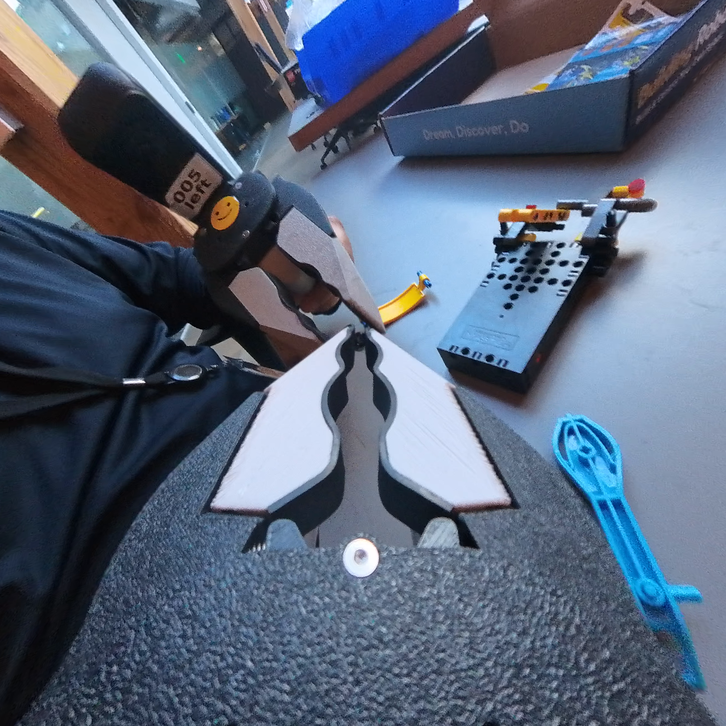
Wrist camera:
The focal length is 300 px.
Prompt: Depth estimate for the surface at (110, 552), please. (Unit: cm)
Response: Approx. 20.1 centimeters.

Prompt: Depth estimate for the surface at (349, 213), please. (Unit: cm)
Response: Approx. 46.5 centimeters.

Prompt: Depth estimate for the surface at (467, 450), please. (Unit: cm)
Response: Approx. 7.6 centimeters.

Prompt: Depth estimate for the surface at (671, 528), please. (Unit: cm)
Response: Approx. 12.5 centimeters.

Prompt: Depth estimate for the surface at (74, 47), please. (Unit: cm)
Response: Approx. 297.4 centimeters.

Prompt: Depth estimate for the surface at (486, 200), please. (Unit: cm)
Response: Approx. 31.3 centimeters.

